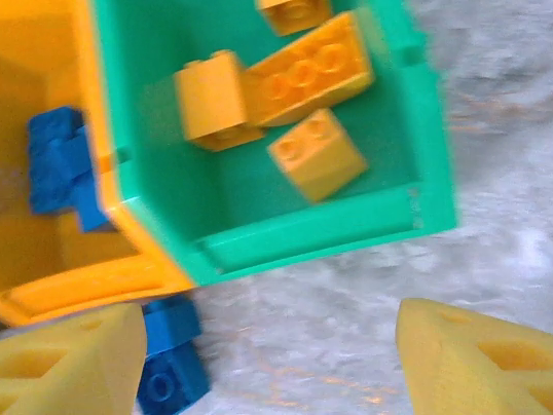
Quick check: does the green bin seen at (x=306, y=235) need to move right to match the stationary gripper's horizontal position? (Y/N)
N.
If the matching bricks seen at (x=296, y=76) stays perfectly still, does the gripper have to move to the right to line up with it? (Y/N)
Y.
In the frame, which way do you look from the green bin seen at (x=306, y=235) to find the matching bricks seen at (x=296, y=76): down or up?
Up.
